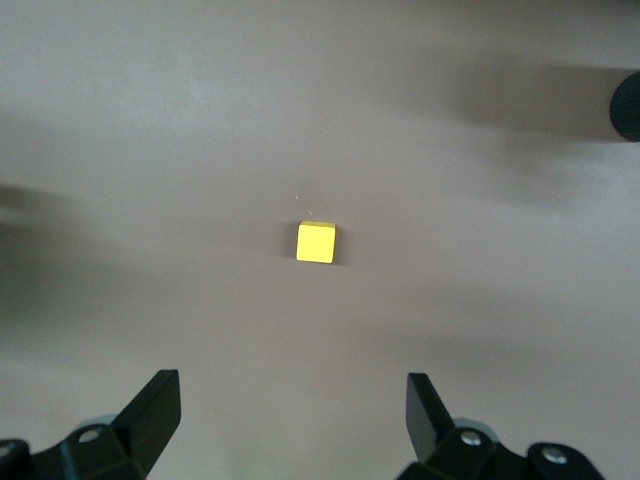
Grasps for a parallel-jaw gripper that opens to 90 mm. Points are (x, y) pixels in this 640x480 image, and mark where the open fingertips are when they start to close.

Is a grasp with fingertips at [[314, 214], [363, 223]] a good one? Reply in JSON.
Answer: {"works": false, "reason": "slips"}

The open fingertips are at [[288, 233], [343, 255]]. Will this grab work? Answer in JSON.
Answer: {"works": true}

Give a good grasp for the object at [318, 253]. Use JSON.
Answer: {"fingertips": [[292, 237], [341, 242]]}

